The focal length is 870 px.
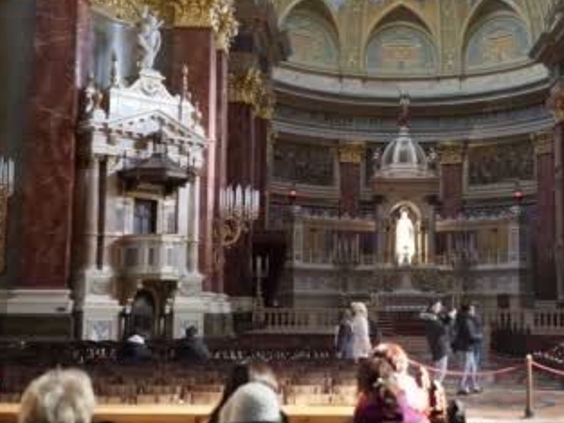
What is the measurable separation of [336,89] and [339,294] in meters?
10.1

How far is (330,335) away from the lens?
20.4 meters

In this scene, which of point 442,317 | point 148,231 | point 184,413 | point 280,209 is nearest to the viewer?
point 184,413

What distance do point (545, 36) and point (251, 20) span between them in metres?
9.78

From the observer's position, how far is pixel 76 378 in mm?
3258

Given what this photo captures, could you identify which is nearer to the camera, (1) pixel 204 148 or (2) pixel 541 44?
(1) pixel 204 148

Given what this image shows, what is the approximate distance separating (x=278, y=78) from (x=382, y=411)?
111 feet

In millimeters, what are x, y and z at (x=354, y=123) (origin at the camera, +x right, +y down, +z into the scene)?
(3234, -3959, 38941)

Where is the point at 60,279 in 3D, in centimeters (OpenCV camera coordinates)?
(-389, 120, 1584)

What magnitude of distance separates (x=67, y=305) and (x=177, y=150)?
3.83 meters

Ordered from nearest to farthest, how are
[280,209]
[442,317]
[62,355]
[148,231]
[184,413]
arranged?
[184,413] → [62,355] → [442,317] → [148,231] → [280,209]

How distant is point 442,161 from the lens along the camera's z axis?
3831 cm

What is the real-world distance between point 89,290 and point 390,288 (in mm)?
18346

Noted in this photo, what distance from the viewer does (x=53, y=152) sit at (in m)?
16.1

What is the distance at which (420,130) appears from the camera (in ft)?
127

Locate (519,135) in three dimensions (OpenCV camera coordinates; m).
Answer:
(10.14, -3.22, 36.52)

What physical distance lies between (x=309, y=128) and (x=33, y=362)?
28.4 meters

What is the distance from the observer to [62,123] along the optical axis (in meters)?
16.1

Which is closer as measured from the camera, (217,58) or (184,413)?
(184,413)

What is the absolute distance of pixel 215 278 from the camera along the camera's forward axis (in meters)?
20.2

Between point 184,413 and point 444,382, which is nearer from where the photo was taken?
point 184,413

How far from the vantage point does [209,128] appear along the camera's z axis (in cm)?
1873

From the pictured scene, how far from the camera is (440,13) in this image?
39346mm
